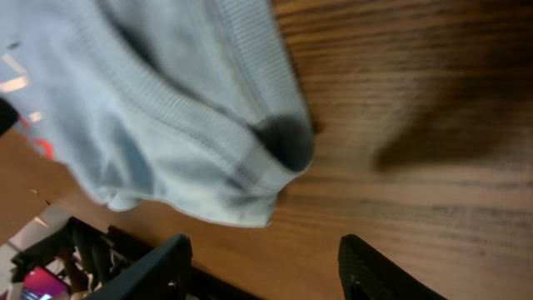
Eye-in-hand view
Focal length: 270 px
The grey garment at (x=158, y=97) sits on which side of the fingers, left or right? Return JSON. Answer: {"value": "left"}
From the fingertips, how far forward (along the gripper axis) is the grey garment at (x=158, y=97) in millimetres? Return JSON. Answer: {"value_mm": 20}
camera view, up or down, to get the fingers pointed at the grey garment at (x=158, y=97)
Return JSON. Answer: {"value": "up"}
